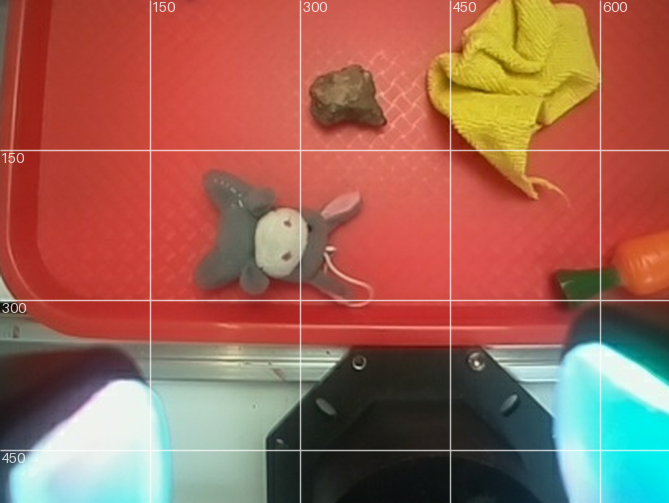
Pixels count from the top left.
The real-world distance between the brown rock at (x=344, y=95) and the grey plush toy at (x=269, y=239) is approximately eight centimetres.
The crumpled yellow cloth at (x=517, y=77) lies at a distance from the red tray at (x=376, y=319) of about fourteen centimetres.
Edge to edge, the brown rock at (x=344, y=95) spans four centimetres.
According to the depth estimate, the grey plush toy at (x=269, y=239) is twenty-five centimetres from the camera.
